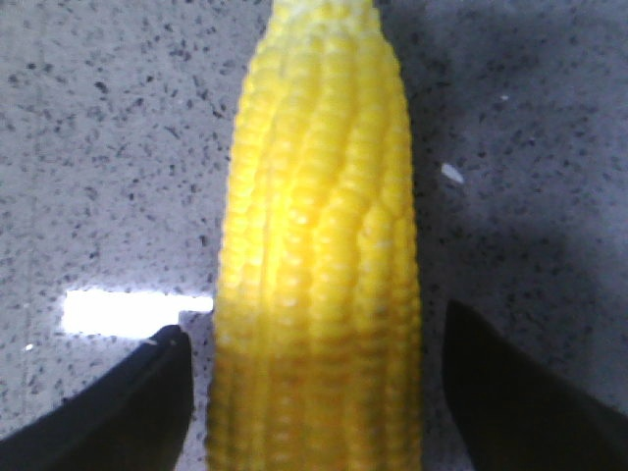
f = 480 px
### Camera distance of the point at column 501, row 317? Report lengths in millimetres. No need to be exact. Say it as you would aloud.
one hundred forty-two millimetres

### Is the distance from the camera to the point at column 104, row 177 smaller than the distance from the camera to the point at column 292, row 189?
no

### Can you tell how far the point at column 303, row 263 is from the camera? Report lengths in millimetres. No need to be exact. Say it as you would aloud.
ninety-nine millimetres

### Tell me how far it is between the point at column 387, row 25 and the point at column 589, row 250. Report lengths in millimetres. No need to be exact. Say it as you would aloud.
eighty-eight millimetres

